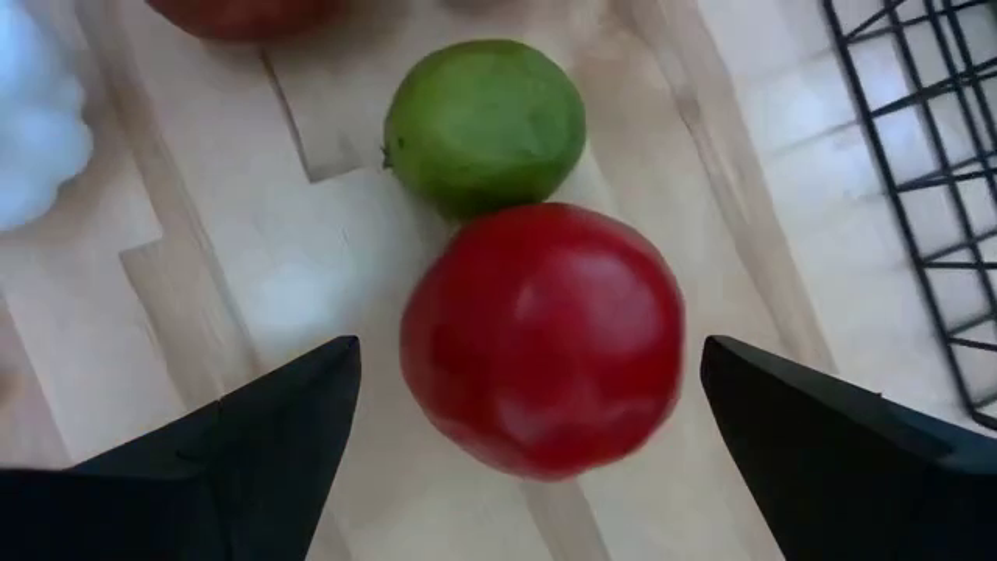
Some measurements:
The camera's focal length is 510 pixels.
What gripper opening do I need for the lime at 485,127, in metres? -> Something like 0.046 m.
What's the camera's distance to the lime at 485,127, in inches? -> Estimated at 4.7 in.
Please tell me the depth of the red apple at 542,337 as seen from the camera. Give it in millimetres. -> That's 99 mm.
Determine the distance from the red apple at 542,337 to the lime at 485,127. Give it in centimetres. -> ~5.3 cm
